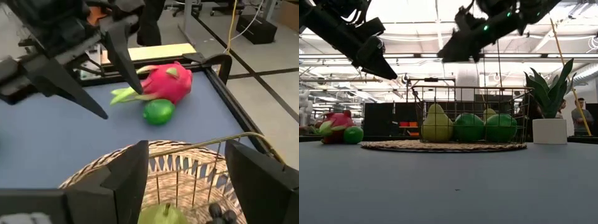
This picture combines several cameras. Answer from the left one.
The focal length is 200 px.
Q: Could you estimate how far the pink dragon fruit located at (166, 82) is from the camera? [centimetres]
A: 41.8 centimetres
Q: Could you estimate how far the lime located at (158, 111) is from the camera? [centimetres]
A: 40.1 centimetres
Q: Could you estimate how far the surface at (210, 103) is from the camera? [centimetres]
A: 46.8 centimetres
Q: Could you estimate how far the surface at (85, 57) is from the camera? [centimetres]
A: 24.5 centimetres
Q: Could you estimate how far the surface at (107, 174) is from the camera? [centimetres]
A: 6.7 centimetres
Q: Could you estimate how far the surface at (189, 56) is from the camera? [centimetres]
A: 59.6 centimetres
